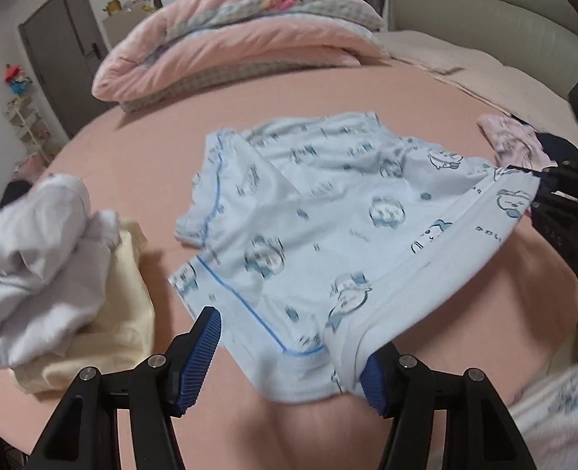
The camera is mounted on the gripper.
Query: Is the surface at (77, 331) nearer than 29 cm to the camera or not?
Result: Yes.
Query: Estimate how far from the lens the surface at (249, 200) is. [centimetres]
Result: Around 26 cm.
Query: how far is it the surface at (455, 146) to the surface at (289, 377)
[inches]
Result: It comes to 15 in.
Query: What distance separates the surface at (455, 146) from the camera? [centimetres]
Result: I'd say 30 cm.
